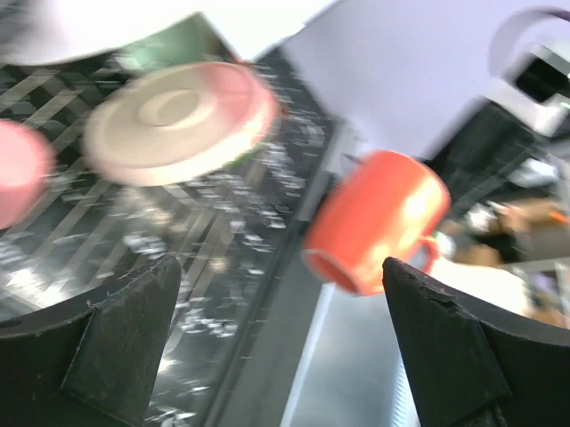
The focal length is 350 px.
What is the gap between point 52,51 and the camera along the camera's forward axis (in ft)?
1.045

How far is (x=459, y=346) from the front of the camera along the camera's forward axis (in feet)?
0.277

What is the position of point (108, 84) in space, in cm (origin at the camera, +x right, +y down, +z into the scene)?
(-23.8, -17.7, 46.1)

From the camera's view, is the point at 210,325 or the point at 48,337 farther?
the point at 210,325

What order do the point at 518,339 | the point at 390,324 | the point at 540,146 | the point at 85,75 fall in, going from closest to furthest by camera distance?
1. the point at 518,339
2. the point at 540,146
3. the point at 85,75
4. the point at 390,324

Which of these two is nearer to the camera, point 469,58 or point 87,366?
point 87,366

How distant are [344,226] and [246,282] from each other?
32.6 centimetres

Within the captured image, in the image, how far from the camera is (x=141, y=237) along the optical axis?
44.9 cm

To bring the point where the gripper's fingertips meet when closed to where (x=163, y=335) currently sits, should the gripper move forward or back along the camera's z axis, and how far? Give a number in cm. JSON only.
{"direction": "back", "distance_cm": 2.1}

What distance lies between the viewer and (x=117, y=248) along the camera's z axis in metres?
0.424

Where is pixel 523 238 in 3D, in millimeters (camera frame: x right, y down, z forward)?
(2608, 243, 3785)

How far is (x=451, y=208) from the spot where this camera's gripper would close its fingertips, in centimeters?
21.0

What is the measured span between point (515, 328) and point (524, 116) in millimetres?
295

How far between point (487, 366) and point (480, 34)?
0.817 meters

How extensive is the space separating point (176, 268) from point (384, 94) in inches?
32.70

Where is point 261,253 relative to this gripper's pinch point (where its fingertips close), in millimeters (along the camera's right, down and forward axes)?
(-41, 43, 447)

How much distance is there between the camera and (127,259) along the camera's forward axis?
430mm

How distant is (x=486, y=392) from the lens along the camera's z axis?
2.87 inches

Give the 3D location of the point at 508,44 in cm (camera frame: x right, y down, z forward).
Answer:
(44.7, -34.7, 69.2)

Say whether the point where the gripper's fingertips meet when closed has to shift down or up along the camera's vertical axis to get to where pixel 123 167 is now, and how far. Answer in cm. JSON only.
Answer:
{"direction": "up", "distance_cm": 6.6}

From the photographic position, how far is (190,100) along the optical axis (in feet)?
1.292

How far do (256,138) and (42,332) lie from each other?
0.305m

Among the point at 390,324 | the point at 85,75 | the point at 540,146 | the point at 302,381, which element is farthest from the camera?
the point at 390,324

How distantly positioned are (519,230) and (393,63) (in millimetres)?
3860

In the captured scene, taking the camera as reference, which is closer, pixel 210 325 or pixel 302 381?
pixel 210 325

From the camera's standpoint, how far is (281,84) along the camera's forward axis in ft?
2.454

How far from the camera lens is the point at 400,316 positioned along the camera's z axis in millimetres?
126
